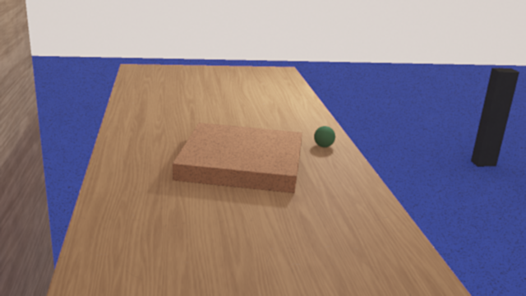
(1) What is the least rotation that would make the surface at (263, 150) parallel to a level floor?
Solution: approximately 0°
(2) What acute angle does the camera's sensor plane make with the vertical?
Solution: approximately 23°
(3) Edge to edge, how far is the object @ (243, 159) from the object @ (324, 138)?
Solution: approximately 2.5 cm
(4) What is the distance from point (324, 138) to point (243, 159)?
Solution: approximately 20.2 cm
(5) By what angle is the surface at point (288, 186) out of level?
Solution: approximately 90°
